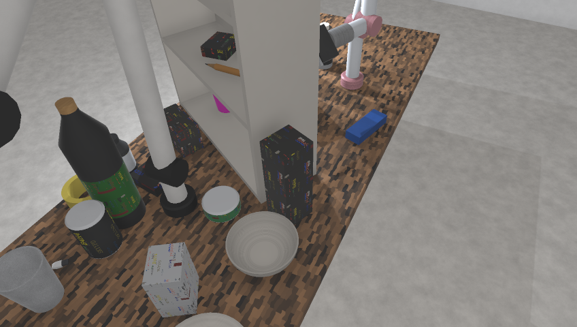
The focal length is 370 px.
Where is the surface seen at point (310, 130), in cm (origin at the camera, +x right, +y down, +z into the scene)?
(4.8, -7.2, 81.2)

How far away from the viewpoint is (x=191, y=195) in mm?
844

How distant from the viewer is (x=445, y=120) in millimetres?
2036

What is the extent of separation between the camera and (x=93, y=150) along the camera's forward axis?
673mm

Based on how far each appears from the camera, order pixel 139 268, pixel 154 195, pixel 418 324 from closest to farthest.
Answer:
pixel 139 268, pixel 154 195, pixel 418 324

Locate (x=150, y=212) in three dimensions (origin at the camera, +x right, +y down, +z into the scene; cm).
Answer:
(-31.7, 11.2, 85.8)

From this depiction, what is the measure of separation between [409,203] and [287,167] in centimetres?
111.2

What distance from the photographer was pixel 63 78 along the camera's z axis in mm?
2480

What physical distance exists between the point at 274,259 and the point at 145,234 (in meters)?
0.292

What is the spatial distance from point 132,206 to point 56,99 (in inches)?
75.78

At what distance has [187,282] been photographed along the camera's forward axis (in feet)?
2.110

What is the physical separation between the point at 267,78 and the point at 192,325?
1.495 feet

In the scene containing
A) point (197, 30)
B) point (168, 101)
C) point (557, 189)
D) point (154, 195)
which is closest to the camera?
point (154, 195)

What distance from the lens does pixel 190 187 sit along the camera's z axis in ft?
2.823

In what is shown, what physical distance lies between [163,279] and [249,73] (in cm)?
36.5

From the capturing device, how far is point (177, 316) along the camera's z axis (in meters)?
0.685

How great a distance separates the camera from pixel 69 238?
816 mm

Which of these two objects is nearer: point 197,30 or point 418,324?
point 197,30

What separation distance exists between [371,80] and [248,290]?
793mm

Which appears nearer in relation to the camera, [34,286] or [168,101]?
[34,286]

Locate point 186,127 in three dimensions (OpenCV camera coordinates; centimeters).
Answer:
(-25.6, -9.0, 94.2)

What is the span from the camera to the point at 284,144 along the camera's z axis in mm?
689
